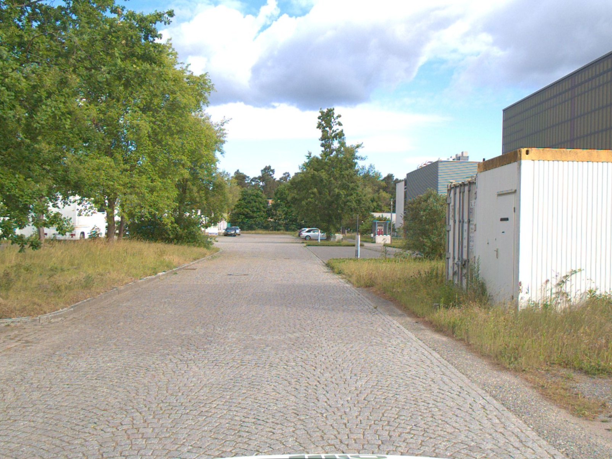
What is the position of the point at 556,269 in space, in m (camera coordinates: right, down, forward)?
(4.16, 0.63, 10.26)

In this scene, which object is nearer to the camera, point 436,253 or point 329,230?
point 436,253

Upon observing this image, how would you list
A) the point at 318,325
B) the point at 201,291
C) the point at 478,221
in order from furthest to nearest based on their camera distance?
the point at 201,291, the point at 478,221, the point at 318,325

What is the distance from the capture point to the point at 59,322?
10.1m

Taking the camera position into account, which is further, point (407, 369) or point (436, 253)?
point (436, 253)

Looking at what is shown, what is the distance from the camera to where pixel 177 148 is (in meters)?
28.4

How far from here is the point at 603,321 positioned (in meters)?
8.01

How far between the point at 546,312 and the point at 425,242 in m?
19.9

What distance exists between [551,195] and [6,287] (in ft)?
33.0

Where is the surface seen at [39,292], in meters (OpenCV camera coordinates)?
(-5.12, 1.14, 11.87)

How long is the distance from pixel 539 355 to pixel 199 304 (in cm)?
699

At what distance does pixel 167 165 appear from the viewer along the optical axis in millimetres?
32620

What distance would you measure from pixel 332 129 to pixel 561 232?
58.2 meters

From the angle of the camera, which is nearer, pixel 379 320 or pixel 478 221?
pixel 379 320

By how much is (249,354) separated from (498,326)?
3.35 meters

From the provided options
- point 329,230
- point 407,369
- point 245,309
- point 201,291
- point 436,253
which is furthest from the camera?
point 329,230

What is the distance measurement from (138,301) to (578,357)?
28.5ft

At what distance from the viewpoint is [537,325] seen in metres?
8.40

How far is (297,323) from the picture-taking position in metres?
9.79

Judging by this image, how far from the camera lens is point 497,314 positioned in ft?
28.7

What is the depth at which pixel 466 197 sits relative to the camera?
13.7 meters

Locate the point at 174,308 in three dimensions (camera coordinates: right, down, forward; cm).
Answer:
(-246, 142, 1157)

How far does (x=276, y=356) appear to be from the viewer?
7.27 m
